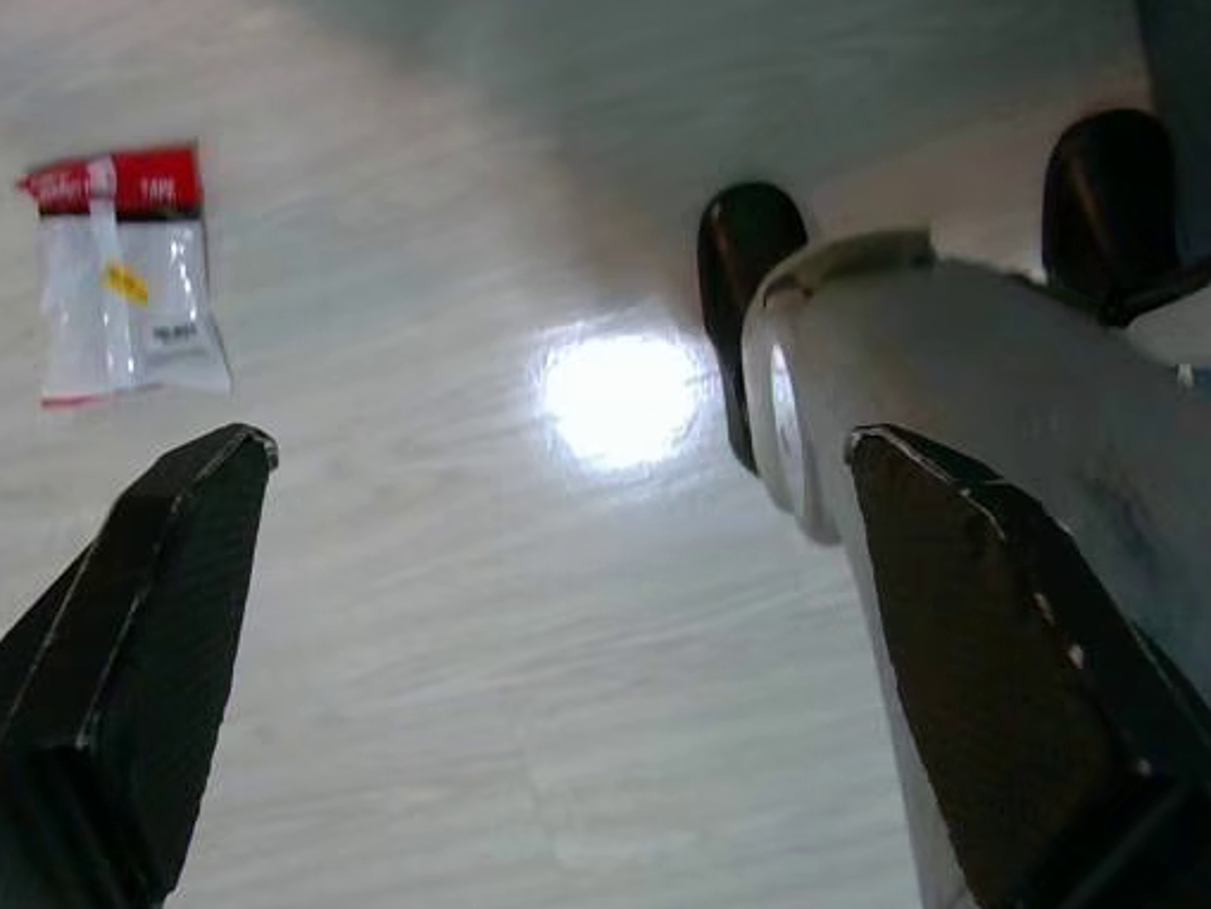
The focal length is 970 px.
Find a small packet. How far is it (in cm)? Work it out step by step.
Position in the image: (122, 215)
Opposite edges: (109, 153), (135, 389)
Size in pixels = sqrt((135 - 109)^2 + (389 - 153)^2) = 237 px
Real size: about 15.6 cm
Distance = focal length * real size / size in pixels = 970 * 15.6 / 237 = 63.8 cm
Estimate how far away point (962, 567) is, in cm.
8.5
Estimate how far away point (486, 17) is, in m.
0.58
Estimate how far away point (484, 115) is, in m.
0.60
